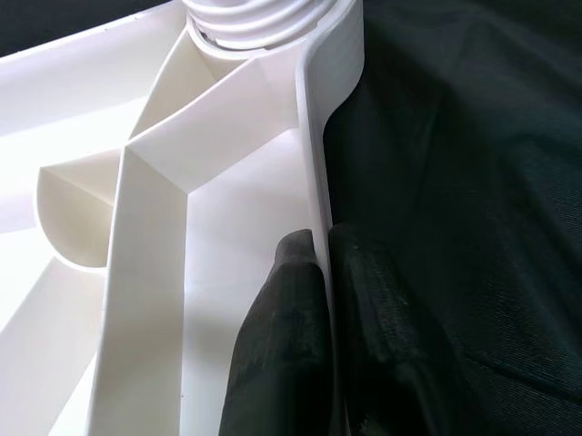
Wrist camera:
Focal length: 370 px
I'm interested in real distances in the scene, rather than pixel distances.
Question: Find the distance between the spot at column 199, row 190 and the spot at column 565, row 393.
Answer: About 5 in, straight-line.

Question: The spot at column 195, row 311 further away than the spot at column 296, row 273? Write 1 for yes and 0 for no.
Answer: 1

Question: The spot at column 554, row 322 is how far from the camera?
Answer: Its depth is about 3 in.

Question: Estimate the distance from the camera to the spot at column 205, row 138.
Answer: 5 in.

Question: Let me know the depth of the spot at column 504, row 14.
Answer: The depth is 5 in.

Question: Length of the straight line joining the spot at column 205, row 138 and the spot at column 504, row 14?
Answer: Roughly 4 in in a straight line.

Question: How much distance lies between the spot at column 554, row 322 and the spot at column 195, row 311, point to point?
Answer: roughly 4 in

